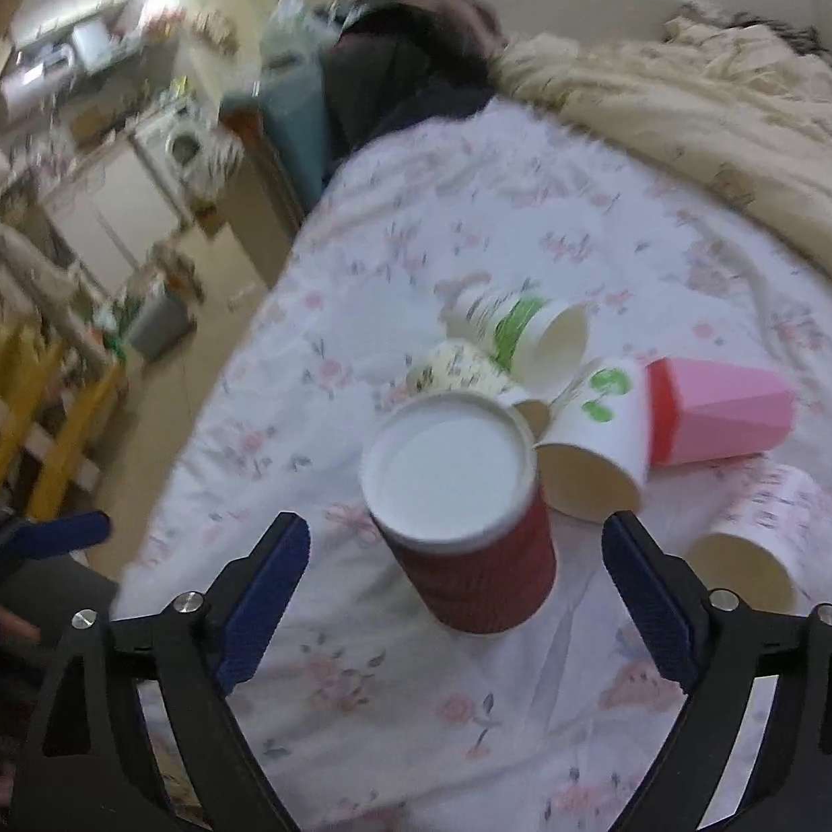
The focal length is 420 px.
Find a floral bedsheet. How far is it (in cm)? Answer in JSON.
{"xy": [376, 717], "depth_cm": 18.1}
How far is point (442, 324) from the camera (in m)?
0.349
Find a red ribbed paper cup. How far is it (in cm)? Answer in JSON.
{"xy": [447, 472], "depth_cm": 13.5}
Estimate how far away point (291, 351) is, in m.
0.351
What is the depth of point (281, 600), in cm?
9.0
